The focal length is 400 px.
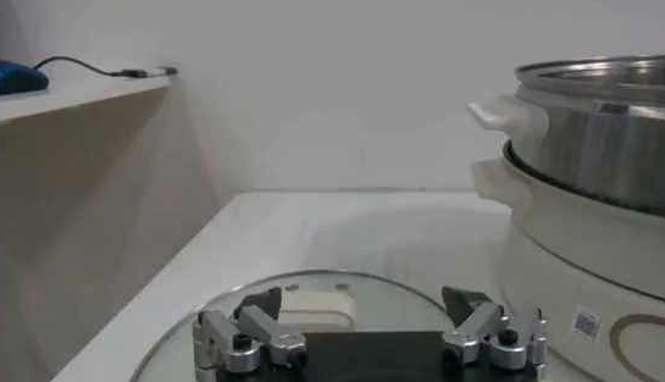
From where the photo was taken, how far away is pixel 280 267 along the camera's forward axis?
0.489 m

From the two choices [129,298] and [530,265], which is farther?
[129,298]

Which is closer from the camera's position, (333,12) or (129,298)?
(333,12)

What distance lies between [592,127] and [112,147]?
75.9 centimetres

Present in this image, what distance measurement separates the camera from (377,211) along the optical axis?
0.622 meters

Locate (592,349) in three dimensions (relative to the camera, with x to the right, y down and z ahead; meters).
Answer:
(0.185, 0.113, 0.278)

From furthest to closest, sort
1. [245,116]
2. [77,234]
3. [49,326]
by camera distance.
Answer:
[49,326], [77,234], [245,116]

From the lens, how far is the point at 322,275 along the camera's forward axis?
45.7 centimetres

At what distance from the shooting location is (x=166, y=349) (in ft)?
1.174

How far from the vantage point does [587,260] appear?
27.2 cm

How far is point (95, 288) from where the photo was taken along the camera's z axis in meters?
0.883

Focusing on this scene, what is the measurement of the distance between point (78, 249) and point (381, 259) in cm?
69.8

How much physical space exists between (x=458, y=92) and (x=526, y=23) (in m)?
0.131

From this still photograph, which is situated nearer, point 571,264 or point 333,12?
point 571,264

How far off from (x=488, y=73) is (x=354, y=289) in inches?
15.97

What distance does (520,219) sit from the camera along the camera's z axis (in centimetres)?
33.1

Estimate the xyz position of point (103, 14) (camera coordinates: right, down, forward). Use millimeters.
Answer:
(-376, -289, 669)

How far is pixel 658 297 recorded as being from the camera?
0.245 metres

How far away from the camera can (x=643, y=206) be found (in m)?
0.233

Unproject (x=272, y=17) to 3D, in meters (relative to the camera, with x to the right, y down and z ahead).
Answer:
(-0.092, -0.268, 0.633)

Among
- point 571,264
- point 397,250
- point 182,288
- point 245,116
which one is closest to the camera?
point 571,264

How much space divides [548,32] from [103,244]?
35.33 inches

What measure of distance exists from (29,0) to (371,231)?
2.223 ft
